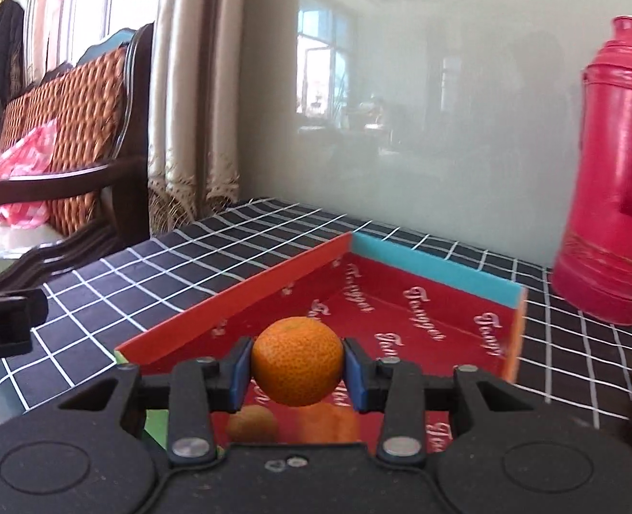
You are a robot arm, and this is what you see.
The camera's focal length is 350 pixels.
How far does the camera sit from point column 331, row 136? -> 576 mm
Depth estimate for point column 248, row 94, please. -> 635 mm
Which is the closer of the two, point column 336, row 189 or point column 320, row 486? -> Point column 320, row 486
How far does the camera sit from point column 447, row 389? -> 86 mm
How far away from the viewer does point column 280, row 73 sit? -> 589 mm
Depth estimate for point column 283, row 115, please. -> 611 mm
